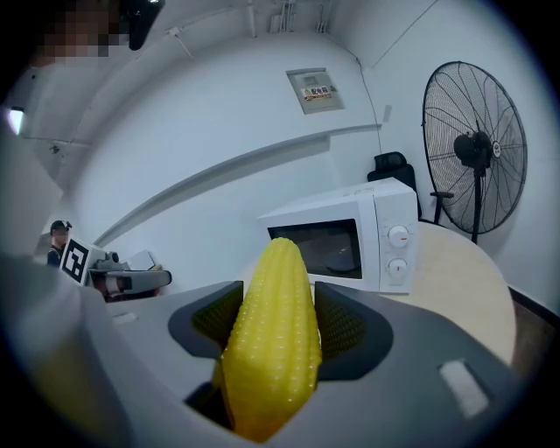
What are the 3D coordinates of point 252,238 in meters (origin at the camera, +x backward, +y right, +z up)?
(-1.361, -0.287, -0.191)

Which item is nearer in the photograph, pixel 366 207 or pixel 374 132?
pixel 366 207

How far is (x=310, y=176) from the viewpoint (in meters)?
1.263

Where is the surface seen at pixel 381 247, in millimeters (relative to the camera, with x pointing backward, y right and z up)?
(-230, 209, -55)

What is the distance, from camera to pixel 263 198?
1290mm

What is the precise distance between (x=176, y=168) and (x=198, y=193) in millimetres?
340

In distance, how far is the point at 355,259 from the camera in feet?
0.947

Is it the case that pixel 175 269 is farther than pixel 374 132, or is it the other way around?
pixel 175 269

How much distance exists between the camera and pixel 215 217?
130.9 cm

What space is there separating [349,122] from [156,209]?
234.6 cm

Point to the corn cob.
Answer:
[272, 340]

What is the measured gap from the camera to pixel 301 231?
0.357 m

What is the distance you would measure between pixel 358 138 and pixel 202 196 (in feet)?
5.607

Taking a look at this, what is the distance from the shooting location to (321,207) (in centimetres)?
29.2

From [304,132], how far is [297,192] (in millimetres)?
559

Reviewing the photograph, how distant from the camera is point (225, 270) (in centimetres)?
142.5

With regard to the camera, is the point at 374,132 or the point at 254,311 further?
the point at 374,132

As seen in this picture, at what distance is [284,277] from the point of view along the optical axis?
8.8 centimetres
